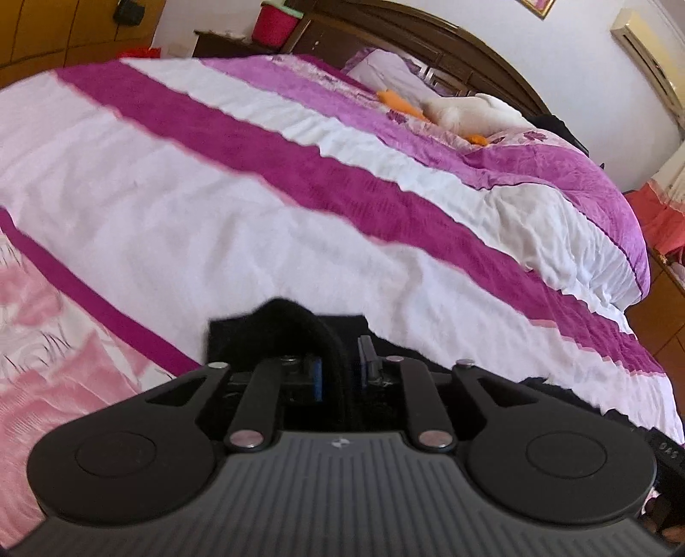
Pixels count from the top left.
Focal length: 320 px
1. Estimate how far from the lens pixel (x=376, y=99) is. (in centimeters)
I'd estimate 120.0cm.
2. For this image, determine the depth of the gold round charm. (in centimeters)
There isn't a gold round charm in this view.
3. Let me know the depth of the white plush toy. (in centimeters)
Approximately 118.0cm.
4. Locate a dark headboard and estimate the distance from the camera (centimeters).
(x=428, y=38), 144.8cm
